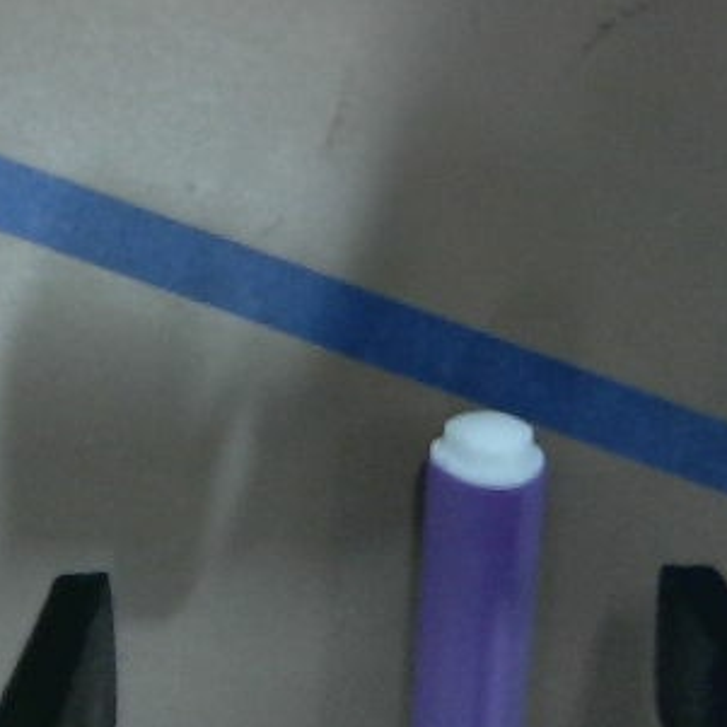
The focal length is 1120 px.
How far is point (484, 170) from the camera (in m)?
0.155
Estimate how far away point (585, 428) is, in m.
0.161
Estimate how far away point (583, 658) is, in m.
0.167
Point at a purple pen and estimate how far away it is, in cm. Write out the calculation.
Position in the image: (479, 619)
Endpoints: (416, 597), (535, 602)
Size in the image = sqrt((535 - 416)**2 + (602 - 597)**2) = 119 px
Real size ~ 1.7 cm
Distance from the camera = focal length * real size / size in the image = 1120 * 1.7 / 119 = 16.0 cm
